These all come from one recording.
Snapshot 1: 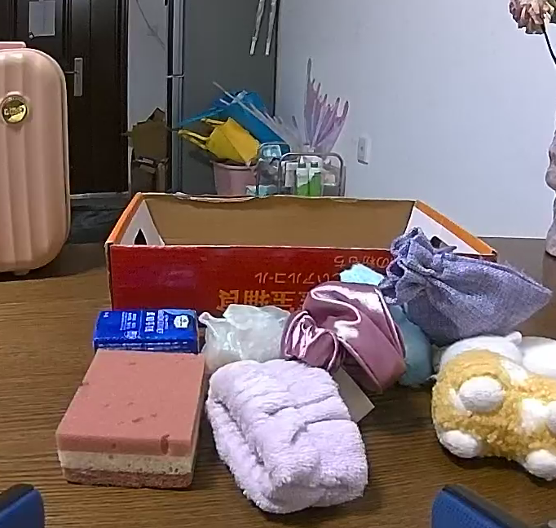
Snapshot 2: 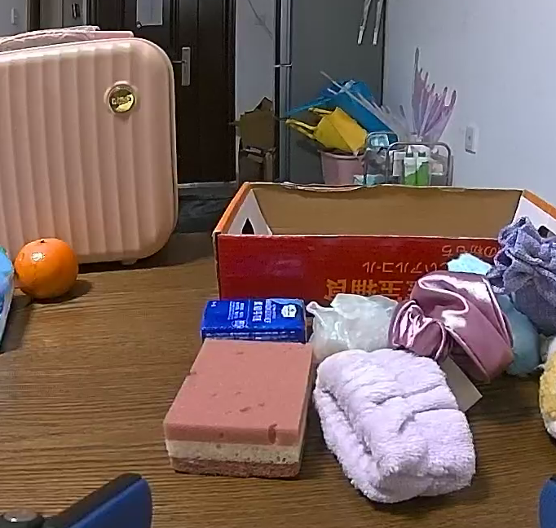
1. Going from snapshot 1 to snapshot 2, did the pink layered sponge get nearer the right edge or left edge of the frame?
right edge
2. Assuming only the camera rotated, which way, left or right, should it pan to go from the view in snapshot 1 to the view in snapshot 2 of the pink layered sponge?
left
